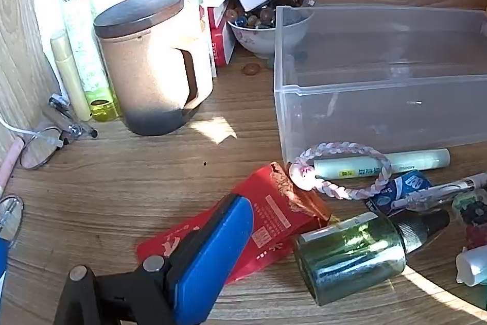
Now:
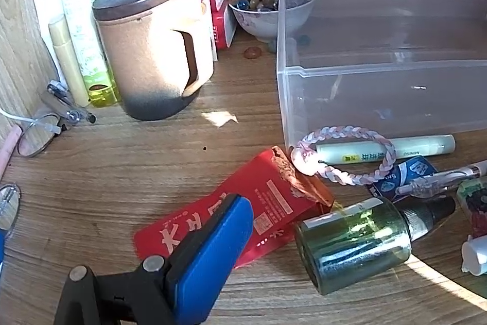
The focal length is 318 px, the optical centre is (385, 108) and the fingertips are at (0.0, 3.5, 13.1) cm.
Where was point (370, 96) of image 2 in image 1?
[366, 111]
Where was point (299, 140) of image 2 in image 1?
[297, 156]
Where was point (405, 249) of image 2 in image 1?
[400, 261]
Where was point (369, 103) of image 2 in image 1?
[365, 118]
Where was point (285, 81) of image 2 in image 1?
[282, 99]
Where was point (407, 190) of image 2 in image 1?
[403, 204]
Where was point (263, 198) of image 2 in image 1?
[262, 213]
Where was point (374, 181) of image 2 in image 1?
[370, 195]
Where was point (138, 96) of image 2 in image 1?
[139, 112]
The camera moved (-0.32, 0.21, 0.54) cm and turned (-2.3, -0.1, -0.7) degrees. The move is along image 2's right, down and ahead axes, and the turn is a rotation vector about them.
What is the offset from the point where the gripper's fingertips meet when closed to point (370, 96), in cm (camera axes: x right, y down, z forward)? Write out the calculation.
In image 1: (366, 111)
Lens distortion: small
With the camera's turn undone = (366, 111) rotated by (2.3, 0.1, 0.7) degrees = (367, 98)
Shift in x = 367 - 370 = -3 px, too small to triangulate
Depth ~ 21.3 cm
Right of the camera = (x - centre x) * depth / focal length = (370 - 385) * 21.3 / 318 = -1.0 cm
Down from the camera = (y - centre y) * depth / focal length = (96 - 108) * 21.3 / 318 = -0.8 cm
From the fingertips = (right, down, depth) - fingertips = (-1.0, -0.8, 21.3) - (0.0, 3.5, 13.1) = (-1.0, -4.3, 8.2) cm
Between the fingers? no
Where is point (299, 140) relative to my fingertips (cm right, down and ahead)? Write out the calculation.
In image 1: (297, 156)
Lens distortion: small
With the camera's turn undone = (297, 156) rotated by (2.3, 0.1, 0.7) degrees = (298, 142)
Shift in y = 142 - 140 = 2 px, too small to triangulate
Depth ~ 21.3 cm
Right of the camera ~ -5.9 cm
Down from the camera ~ 2.2 cm
From the fingertips = (right, down, depth) - fingertips = (-5.9, 2.2, 21.3) - (0.0, 3.5, 13.1) = (-5.9, -1.3, 8.2) cm
Between the fingers? no
